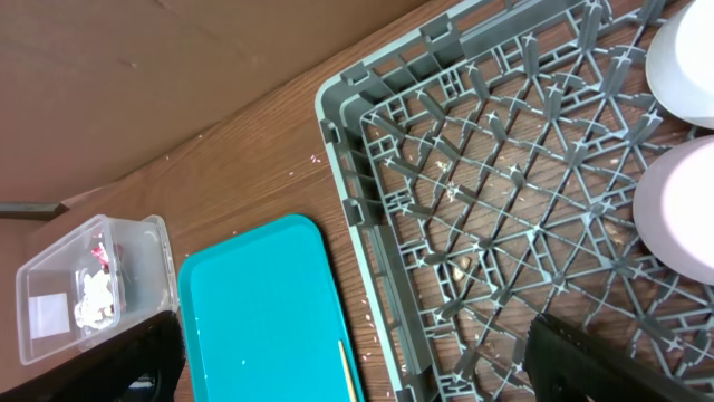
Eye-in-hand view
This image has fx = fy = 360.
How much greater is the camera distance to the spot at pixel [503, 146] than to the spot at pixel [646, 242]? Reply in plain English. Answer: The difference in camera distance, the spot at pixel [503, 146] minus the spot at pixel [646, 242], is 11.0cm.
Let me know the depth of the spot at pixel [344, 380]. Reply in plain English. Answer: The spot at pixel [344, 380] appears at a camera distance of 46.7cm.
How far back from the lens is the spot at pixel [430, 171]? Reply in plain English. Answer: The distance between the lens and the spot at pixel [430, 171] is 44.0cm.
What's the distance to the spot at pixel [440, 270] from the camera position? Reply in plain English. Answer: The depth of the spot at pixel [440, 270] is 41.8cm.
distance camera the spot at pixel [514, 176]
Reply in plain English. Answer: The camera sees the spot at pixel [514, 176] at a depth of 37.7cm.
